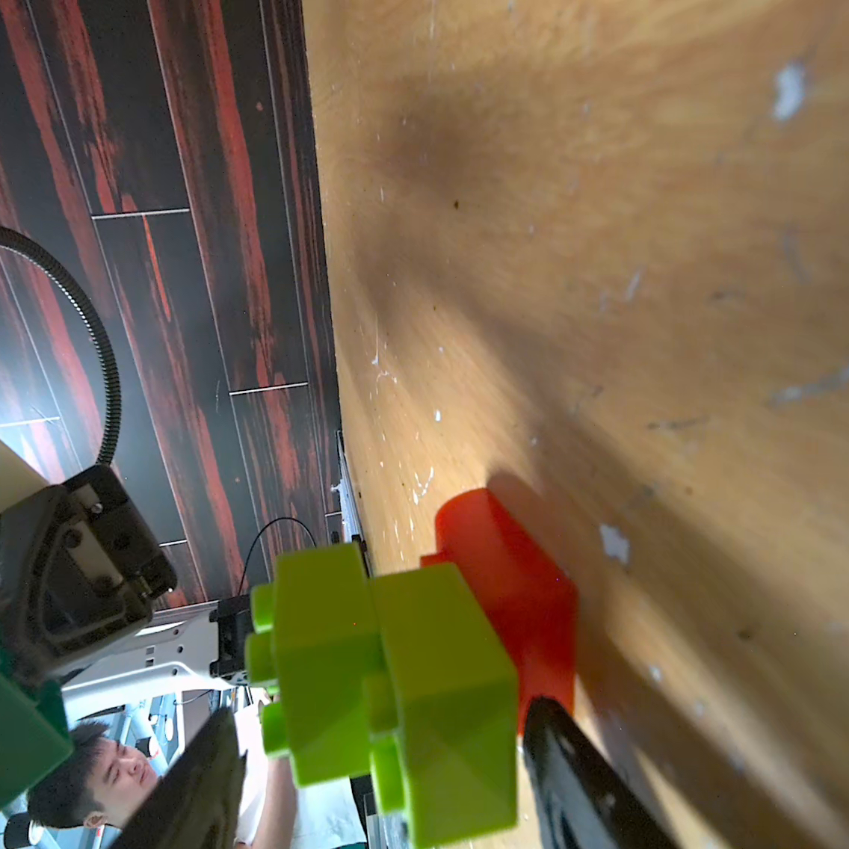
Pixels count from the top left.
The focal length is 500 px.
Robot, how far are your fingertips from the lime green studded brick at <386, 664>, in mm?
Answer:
21 mm
